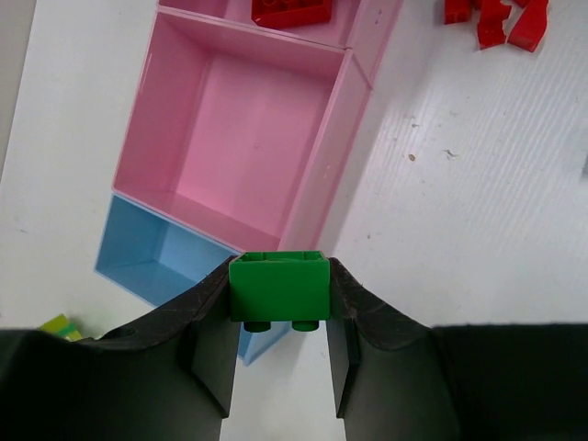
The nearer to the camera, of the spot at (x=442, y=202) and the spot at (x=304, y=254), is the spot at (x=304, y=254).
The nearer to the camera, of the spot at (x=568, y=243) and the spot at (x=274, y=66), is the spot at (x=568, y=243).
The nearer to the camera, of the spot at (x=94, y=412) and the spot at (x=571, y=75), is the spot at (x=94, y=412).
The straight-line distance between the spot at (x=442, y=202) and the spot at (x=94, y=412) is 0.27 m.
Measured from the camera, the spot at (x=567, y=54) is 0.24 m away.
